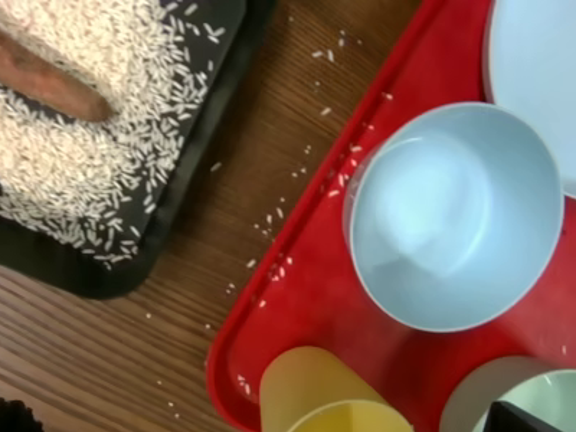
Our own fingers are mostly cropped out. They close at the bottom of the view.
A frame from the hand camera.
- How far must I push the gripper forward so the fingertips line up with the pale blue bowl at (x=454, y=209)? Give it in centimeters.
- About 20.0 cm, forward only.
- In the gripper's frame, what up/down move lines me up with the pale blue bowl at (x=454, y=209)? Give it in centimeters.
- Go 2.5 cm down.
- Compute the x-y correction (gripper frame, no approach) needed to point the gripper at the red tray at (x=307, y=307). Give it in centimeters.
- Shift 2.9 cm to the right and 8.1 cm down.
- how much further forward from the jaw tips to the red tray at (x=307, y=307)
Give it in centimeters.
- The red tray is 17.6 cm ahead.
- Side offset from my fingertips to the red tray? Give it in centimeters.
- From here, 2.9 cm to the right.
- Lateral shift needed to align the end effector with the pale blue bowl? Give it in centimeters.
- Maybe 11.8 cm to the right.
